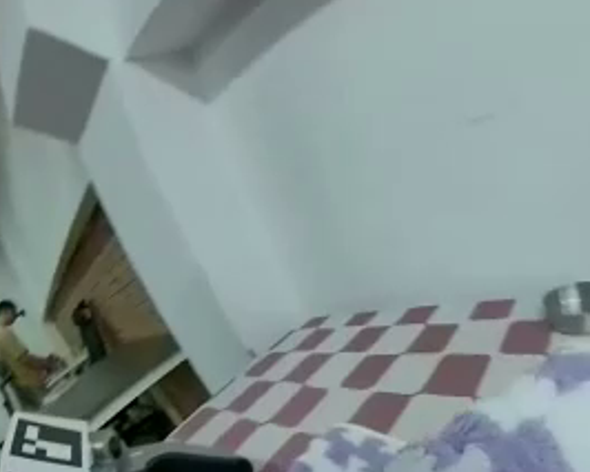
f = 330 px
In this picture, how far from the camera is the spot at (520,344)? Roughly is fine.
About 330 mm from the camera.
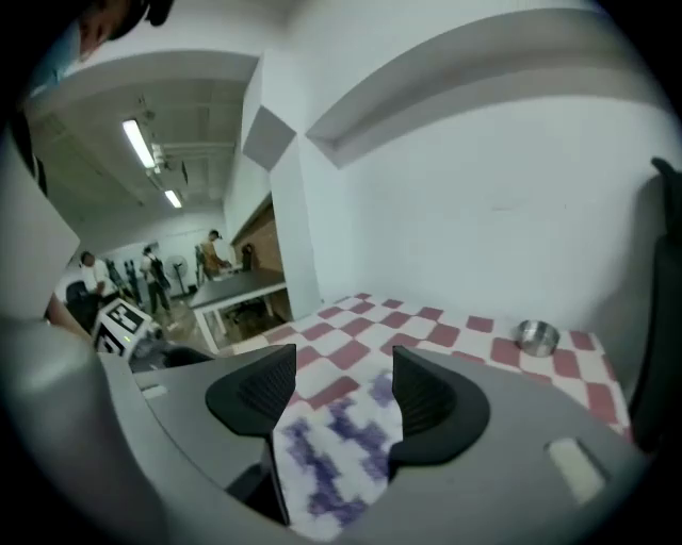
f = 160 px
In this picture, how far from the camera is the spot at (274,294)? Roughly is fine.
About 2080 mm from the camera.
